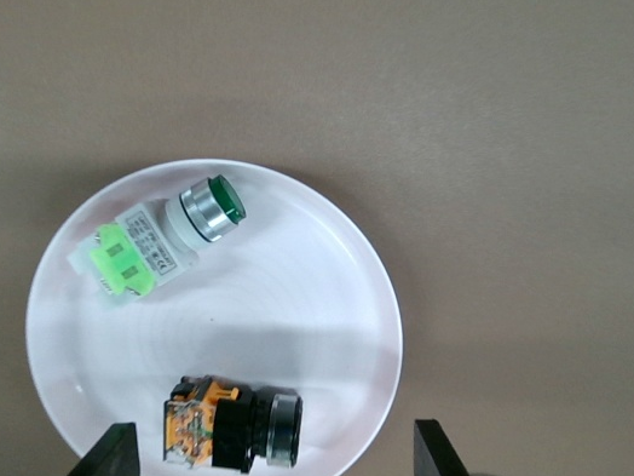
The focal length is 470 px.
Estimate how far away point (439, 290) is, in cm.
24.2
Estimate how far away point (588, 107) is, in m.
0.223
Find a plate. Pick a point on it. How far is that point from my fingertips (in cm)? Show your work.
Where the fingertips would meet: pixel (275, 429), depth ≈ 16.4 cm
Plate: pixel (286, 304), depth ≈ 24.4 cm
Forward = object depth - fingertip depth = 24.4 - 16.4 = 8.0 cm
Right of the fingertips ≈ 0.0 cm
Down from the fingertips ≈ -3.6 cm
Distance = √(forward² + right² + down²) = √(8.0² + 0.0² + (-3.6)²) = 8.8 cm
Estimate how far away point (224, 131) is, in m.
0.228
